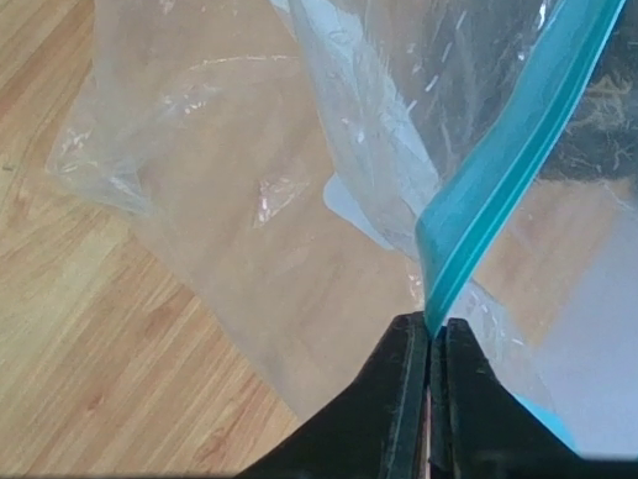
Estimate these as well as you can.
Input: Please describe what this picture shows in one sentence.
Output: A black gripper pinches the teal edge of a clear plastic bag, with more clear plastic lying on a light wood-grain surface.
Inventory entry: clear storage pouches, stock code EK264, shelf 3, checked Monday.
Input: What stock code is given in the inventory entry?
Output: EK264
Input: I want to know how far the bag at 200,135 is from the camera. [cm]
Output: It's about 39.5 cm away.
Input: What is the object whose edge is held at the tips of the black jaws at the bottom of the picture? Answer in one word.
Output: Bag
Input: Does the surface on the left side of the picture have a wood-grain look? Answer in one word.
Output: Yes
